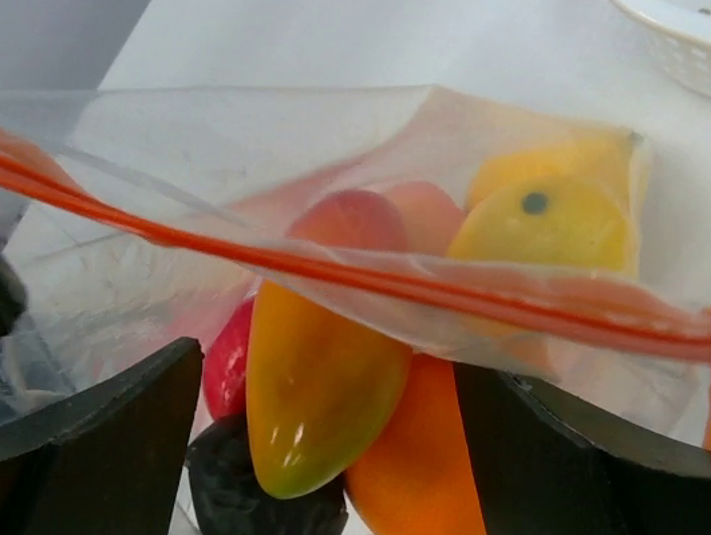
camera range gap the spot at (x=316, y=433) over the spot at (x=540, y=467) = 51 millimeters
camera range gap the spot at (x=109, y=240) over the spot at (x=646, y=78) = 162 millimeters
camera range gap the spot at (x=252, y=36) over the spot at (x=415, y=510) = 258 millimeters
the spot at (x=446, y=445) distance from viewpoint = 158 millimeters
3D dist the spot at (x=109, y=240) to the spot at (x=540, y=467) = 420 millimeters
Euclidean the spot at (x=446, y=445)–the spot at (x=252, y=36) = 364 millimeters
